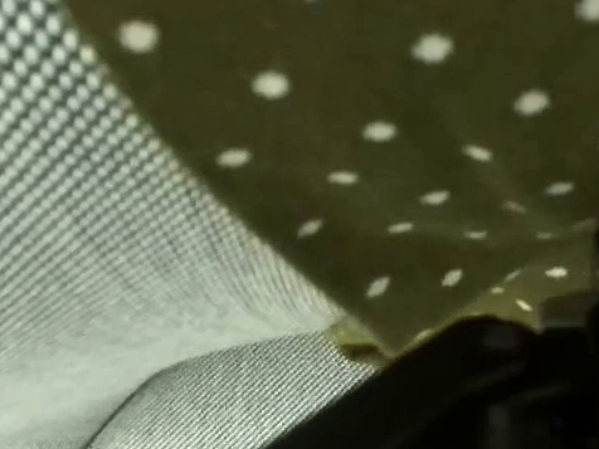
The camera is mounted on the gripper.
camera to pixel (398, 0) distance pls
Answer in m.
0.102 m
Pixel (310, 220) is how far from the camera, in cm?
13.6 cm
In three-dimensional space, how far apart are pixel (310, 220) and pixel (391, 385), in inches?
1.3 in
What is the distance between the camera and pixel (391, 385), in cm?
11.2 cm
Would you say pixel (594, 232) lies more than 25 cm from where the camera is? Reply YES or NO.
NO
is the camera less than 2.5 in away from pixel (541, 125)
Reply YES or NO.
NO
